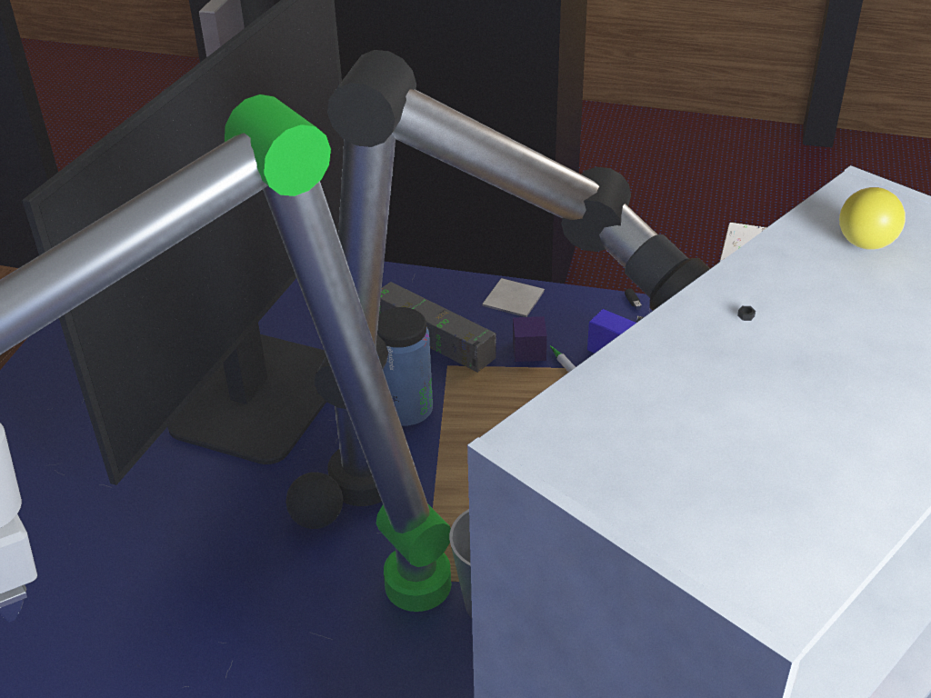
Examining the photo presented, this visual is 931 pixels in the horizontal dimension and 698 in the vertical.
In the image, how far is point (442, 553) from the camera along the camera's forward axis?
3.961ft

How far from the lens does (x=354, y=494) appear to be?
4.414ft

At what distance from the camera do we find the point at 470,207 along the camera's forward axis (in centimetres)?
271.0

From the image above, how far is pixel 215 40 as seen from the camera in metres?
3.677

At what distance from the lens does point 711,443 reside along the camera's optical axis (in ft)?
2.139

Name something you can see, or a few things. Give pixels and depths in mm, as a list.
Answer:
- tile (514,297): 1669 mm
- ball (314,500): 1294 mm

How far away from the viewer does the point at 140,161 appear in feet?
3.749

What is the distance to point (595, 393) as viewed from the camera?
688 mm

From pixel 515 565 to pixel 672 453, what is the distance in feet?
0.385

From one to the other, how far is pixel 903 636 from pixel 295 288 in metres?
1.124

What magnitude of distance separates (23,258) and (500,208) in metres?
1.249

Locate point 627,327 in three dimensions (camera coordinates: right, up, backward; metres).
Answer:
(0.217, 0.029, -1.532)

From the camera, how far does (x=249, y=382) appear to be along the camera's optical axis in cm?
148.4

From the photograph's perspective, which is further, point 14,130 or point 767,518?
point 14,130

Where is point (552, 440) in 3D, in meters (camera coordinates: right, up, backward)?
(0.050, -0.052, -0.657)

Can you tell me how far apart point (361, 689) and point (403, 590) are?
0.368ft

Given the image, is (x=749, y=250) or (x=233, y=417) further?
(x=233, y=417)

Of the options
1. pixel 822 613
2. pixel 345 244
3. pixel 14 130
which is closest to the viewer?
pixel 822 613
